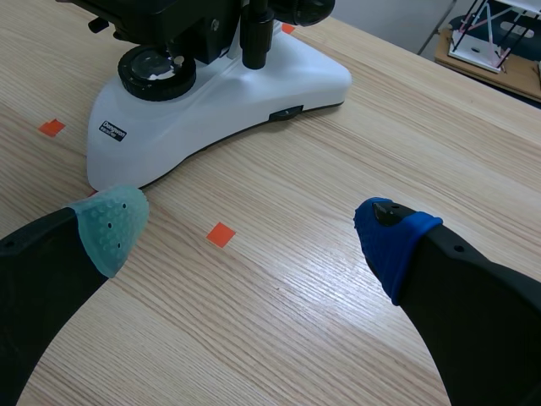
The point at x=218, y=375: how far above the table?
0 mm.
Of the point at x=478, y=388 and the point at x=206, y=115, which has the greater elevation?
The point at x=478, y=388.
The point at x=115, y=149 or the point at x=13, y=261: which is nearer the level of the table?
The point at x=115, y=149.
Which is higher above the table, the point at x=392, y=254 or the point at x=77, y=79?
The point at x=392, y=254.
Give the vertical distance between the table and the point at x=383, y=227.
189 mm.
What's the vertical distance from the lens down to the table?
280 mm.
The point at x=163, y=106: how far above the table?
70 mm.
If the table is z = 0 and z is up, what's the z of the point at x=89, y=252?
180 mm.
